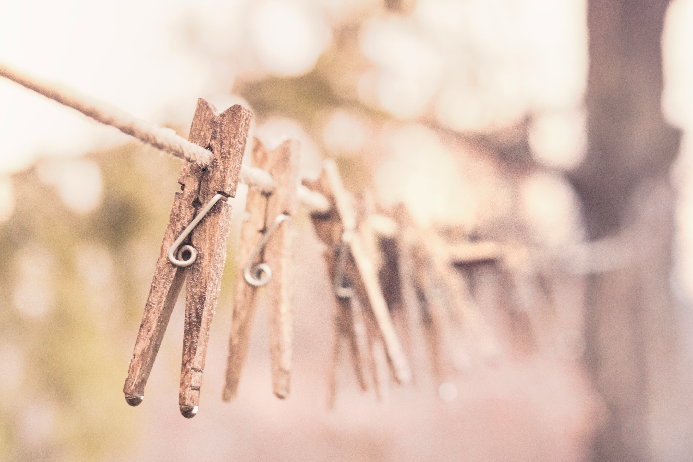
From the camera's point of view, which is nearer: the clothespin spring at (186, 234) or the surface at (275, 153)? the clothespin spring at (186, 234)
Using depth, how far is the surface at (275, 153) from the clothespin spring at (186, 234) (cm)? 6 cm
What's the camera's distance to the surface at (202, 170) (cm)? 14 cm
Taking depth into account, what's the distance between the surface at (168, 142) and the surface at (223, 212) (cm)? 2 cm
